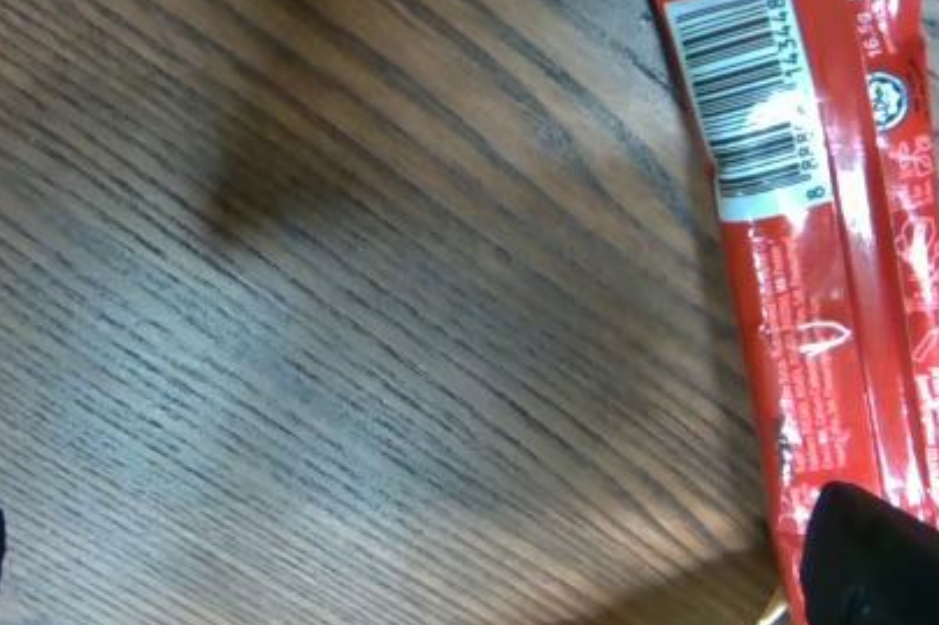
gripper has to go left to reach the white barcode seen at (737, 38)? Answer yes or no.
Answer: no
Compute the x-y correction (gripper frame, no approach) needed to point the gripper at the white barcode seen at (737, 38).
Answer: right by 49 mm and up by 54 mm
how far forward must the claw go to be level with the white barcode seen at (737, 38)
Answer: 36 mm
